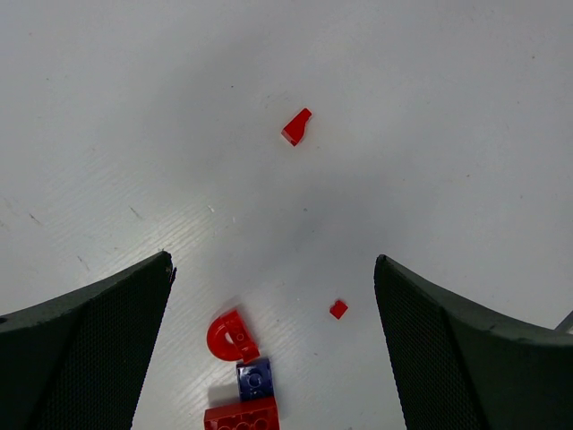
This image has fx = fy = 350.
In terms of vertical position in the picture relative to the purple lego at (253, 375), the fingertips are further up.
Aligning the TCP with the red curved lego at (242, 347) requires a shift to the left.
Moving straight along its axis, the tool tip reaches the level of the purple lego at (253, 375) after 0.5 in.
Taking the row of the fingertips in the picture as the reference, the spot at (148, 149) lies above it.
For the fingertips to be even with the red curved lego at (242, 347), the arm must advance 1.2 in.
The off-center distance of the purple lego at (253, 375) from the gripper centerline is 0.9 in to the left.
